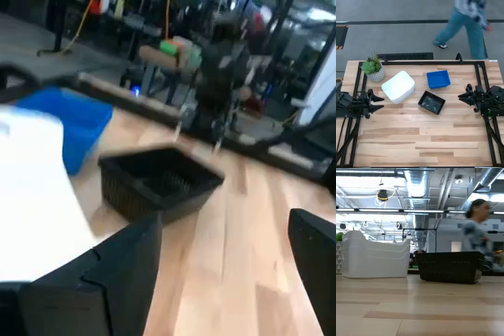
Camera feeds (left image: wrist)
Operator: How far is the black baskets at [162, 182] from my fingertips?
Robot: 38.8 cm
